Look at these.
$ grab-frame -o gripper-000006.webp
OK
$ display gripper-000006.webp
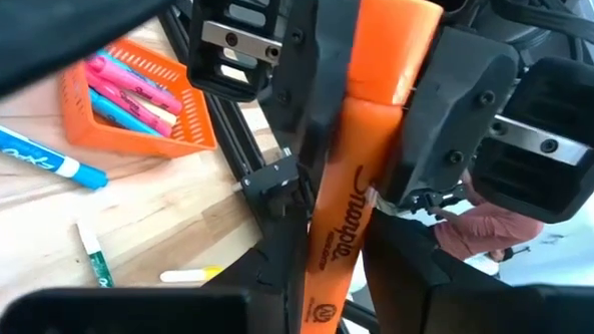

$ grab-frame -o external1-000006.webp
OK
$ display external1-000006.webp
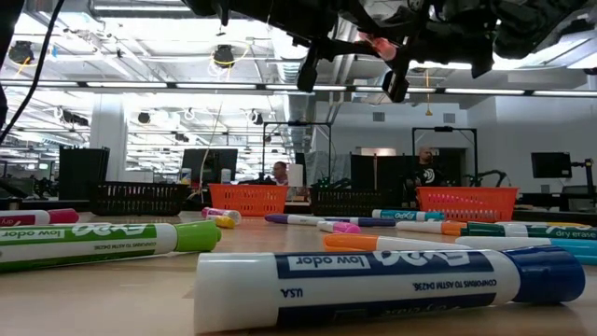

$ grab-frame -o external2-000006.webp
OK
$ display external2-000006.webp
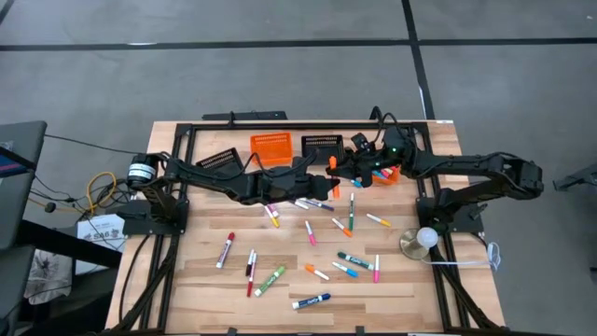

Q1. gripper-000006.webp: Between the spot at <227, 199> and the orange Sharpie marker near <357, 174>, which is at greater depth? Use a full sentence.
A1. Between the spot at <227, 199> and the orange Sharpie marker near <357, 174>, the greater distance from the camera belongs to the spot at <227, 199>.

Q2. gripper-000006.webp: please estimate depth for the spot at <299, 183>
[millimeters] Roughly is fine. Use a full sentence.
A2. As far as I can tell, the spot at <299, 183> is 503 mm from the camera.

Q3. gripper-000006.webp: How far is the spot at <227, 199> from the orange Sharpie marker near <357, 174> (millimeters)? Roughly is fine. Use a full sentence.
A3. The segment joining the spot at <227, 199> and the orange Sharpie marker near <357, 174> has a length of 400 mm.

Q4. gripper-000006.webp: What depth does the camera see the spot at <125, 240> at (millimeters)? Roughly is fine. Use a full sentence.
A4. The estimated depth of the spot at <125, 240> from the camera is 309 mm.

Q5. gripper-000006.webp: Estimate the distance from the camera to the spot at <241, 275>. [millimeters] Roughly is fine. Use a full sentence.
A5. Seen from the camera, the spot at <241, 275> lies at a depth of 62 mm.

